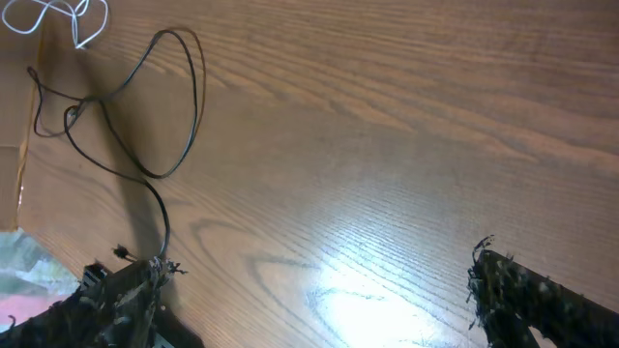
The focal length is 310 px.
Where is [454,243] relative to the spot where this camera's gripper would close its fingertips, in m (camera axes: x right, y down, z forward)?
(0.143, 0.034, 0.208)

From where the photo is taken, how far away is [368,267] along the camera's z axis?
344 mm

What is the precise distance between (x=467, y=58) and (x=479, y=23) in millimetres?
33

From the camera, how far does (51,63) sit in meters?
0.683

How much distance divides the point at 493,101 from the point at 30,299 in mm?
1190

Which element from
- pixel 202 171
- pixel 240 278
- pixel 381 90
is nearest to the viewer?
pixel 381 90

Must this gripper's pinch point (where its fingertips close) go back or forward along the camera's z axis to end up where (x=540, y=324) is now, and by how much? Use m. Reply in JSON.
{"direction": "back", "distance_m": 0.027}

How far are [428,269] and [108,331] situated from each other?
30.0cm

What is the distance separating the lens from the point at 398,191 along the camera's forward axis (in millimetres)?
328

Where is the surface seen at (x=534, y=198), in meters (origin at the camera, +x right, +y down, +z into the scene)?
(0.200, 0.023, 0.273)

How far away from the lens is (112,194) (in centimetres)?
57.5

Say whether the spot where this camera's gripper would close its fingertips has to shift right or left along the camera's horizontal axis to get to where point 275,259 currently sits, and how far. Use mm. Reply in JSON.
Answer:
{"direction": "left", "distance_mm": 40}

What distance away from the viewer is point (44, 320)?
0.062 metres

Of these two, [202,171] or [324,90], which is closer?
[324,90]

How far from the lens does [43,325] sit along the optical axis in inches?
2.38

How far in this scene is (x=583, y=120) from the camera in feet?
0.840

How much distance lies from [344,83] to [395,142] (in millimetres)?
89

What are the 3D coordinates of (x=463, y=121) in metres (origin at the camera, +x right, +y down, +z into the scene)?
(0.150, -0.049, 0.299)

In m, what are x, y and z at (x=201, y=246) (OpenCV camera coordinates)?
(-0.156, 0.110, 0.466)

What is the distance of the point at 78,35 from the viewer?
630 mm

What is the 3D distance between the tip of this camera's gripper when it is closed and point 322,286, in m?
0.295

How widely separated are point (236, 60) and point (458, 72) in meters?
0.283

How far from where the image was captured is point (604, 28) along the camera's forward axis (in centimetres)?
25.0

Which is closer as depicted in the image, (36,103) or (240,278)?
(240,278)

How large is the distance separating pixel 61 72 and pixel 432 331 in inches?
32.53

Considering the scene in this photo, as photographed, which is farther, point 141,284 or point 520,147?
point 520,147

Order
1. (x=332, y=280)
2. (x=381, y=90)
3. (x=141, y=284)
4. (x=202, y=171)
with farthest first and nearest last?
(x=202, y=171) > (x=332, y=280) > (x=381, y=90) > (x=141, y=284)
